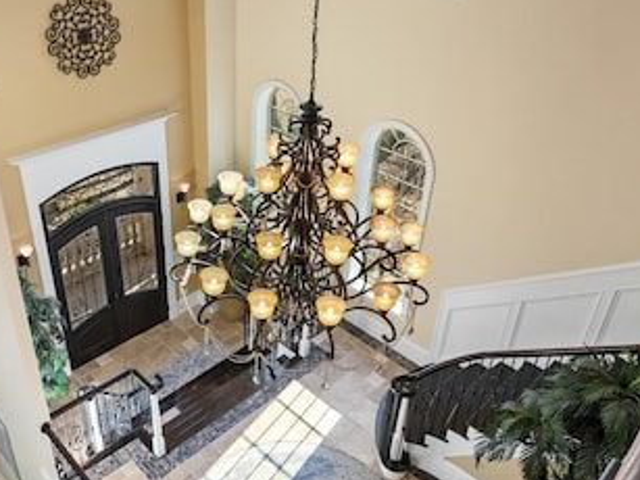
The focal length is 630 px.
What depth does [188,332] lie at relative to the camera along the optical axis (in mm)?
8188

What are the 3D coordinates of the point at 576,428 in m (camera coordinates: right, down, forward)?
(1.42, 1.05, 3.88)

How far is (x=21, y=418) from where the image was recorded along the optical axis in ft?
17.8

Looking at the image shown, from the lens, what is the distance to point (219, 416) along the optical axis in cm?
678

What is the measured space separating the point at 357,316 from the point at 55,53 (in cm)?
449

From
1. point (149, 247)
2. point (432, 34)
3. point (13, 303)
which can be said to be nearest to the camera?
point (13, 303)

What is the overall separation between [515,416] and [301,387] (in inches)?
131

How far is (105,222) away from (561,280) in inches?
191

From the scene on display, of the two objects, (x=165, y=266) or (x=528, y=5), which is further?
(x=165, y=266)

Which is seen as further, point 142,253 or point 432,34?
point 142,253

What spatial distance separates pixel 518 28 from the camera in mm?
5181

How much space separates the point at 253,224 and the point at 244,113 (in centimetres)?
433

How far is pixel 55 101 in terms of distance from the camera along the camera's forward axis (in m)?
6.23

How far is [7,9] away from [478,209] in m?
4.79

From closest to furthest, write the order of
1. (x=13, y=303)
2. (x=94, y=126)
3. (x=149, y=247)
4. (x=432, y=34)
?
1. (x=13, y=303)
2. (x=432, y=34)
3. (x=94, y=126)
4. (x=149, y=247)

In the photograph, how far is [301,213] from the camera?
3251 millimetres

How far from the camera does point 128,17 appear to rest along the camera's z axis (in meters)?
6.56

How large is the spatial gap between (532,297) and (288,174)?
3494mm

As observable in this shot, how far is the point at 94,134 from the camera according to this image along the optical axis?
6689mm

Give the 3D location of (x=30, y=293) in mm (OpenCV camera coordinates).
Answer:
(-2913, 534, 6039)

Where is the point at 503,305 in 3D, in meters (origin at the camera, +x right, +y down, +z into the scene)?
(1.64, 0.59, 6.14)

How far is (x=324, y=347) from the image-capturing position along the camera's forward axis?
7740mm

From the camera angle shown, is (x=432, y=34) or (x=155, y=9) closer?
(x=432, y=34)
